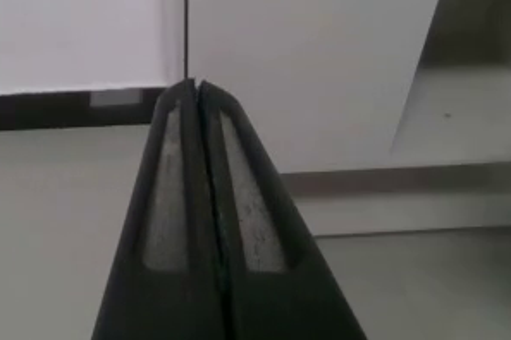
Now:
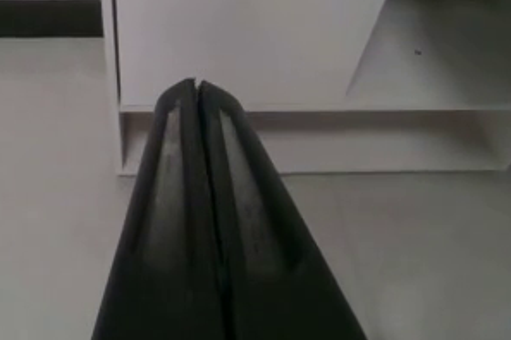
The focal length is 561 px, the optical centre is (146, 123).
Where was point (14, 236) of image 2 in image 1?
[89, 304]
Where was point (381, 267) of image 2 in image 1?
[443, 319]
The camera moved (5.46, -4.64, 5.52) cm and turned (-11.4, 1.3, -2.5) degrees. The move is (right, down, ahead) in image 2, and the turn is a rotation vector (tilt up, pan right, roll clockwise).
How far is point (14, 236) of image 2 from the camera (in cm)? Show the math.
In image 1: (89, 304)
Lens distortion: small
Without the rotation = (89, 304) rotated by (11.4, -1.3, 2.5) degrees = (74, 184)
Disparity in x = 74 - 14 = 60 px
Pixels from centre = 74 - 146 = -72 px
Depth = (focal length * move right - pixels from centre * move ahead) / disparity = (561 * 5.46 - (-72) * 5.52) / 60 = (3063.06 - (-397.44)) / 60 = 3460.5 / 60 = 57.7 cm
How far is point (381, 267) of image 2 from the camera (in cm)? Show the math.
In image 1: (443, 319)
Lens distortion: too large to triangulate
Depth by eye: about 57.2 cm
